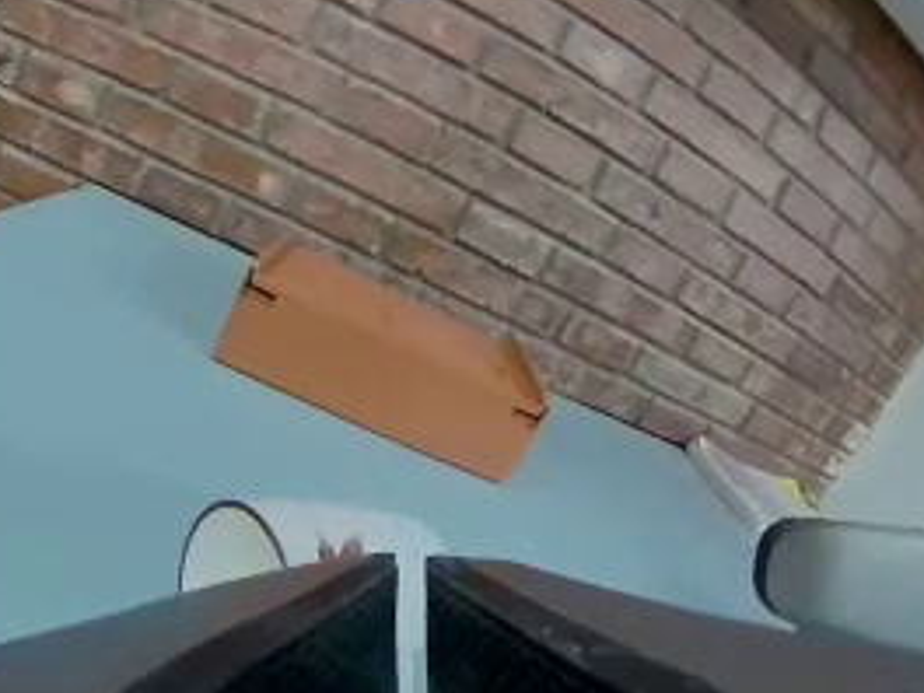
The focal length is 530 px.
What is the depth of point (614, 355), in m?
0.655
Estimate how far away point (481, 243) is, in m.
0.599
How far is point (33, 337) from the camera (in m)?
0.288
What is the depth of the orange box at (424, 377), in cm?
37.9
